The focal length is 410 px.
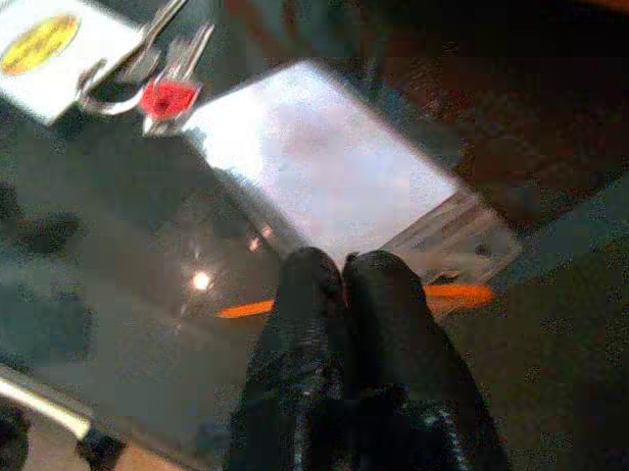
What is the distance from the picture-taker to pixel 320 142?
0.138 meters

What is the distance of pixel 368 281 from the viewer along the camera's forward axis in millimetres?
81

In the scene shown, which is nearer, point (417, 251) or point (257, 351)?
point (257, 351)

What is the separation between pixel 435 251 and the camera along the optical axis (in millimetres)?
124

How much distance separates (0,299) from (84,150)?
56 millimetres

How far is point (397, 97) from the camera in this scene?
0.150 metres

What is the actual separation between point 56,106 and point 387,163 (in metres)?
0.114

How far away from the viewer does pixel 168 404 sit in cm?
11.9

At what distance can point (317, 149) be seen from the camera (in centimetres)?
13.7

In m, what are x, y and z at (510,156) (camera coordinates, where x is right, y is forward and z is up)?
(0.067, 0.141, 0.027)

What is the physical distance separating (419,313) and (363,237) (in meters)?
0.055

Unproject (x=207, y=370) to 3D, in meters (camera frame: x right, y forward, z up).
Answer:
(-0.032, 0.122, -0.040)

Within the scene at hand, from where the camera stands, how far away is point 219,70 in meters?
0.151

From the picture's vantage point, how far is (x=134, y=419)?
118mm

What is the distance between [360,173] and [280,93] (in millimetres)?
44

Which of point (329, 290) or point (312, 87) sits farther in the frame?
point (312, 87)

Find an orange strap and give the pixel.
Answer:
(449, 295)

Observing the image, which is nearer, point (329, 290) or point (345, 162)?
point (329, 290)
